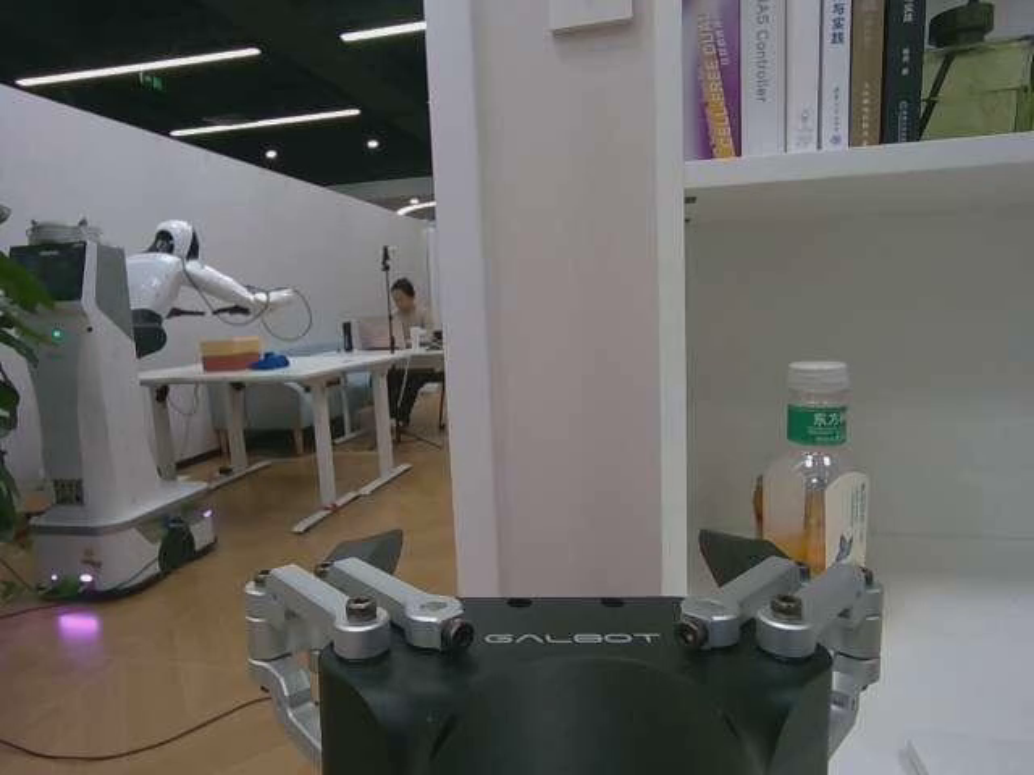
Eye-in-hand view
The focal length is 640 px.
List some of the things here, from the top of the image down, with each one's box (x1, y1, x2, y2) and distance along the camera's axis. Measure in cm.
1. white book: [740, 0, 787, 155]; 45.1 cm
2. white book: [821, 0, 853, 150]; 44.2 cm
3. white book: [787, 0, 822, 152]; 45.1 cm
4. brown book: [850, 0, 885, 147]; 43.3 cm
5. black book: [882, 0, 926, 144]; 42.8 cm
6. purple book: [682, 0, 742, 160]; 46.0 cm
7. white mobile robot: [11, 221, 294, 594]; 223.5 cm
8. laptop: [355, 316, 406, 350]; 467.9 cm
9. orange box: [200, 337, 263, 371]; 310.8 cm
10. blue cloth: [249, 352, 289, 370]; 323.1 cm
11. clear plastic bottle: [754, 362, 869, 573]; 44.1 cm

